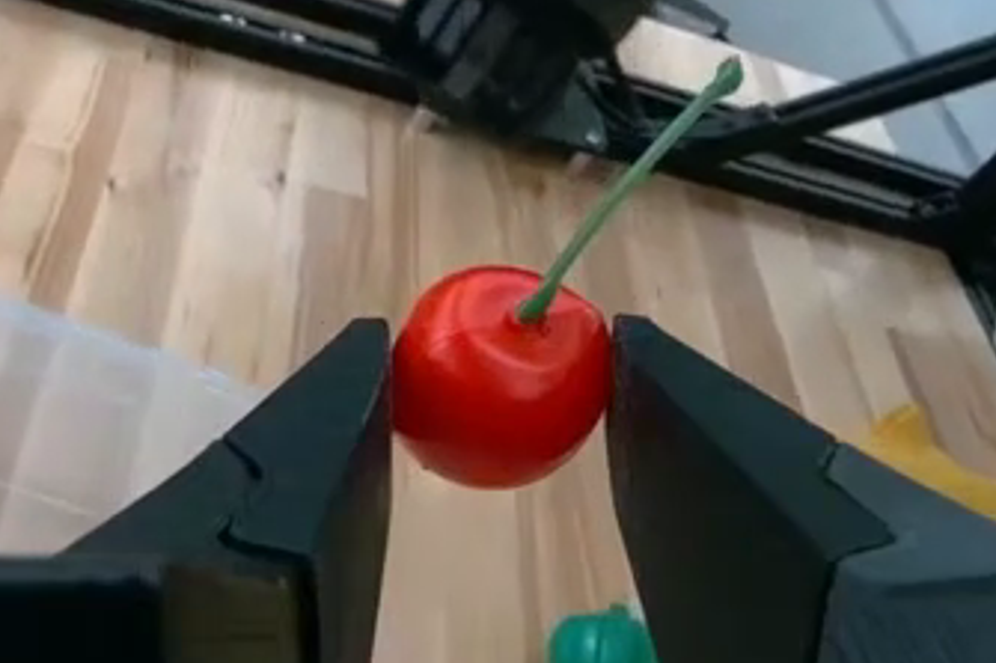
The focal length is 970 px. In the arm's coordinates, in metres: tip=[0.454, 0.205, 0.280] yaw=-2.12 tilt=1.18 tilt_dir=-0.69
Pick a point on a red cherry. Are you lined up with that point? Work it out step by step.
Red cherry: at (500, 373)
Where the gripper would land if lowered vertically: (514, 368)
Gap right in the image ≈ -0.007 m
Gap up in the image ≈ -0.010 m
Image right, in the arm's axes = (cos(yaw), sin(yaw)) = (cos(-2.12), sin(-2.12)) = (-0.522, -0.853)
Image up, in the arm's axes = (-sin(yaw), cos(yaw)) = (0.853, -0.522)
Move = gap right × image right + gap up × image up = -0.007 × (-0.522, -0.853) + (-0.010) × (0.853, -0.522) = (-0.005, 0.011) m
Target = tip + move = (0.454, 0.205) + (-0.005, 0.011) = (0.449, 0.216) m
Length of the move = √((-0.005)² + 0.011²) = 0.012 m
Lined up (within 0.02 m)? 0.012 < 0.02, so yes
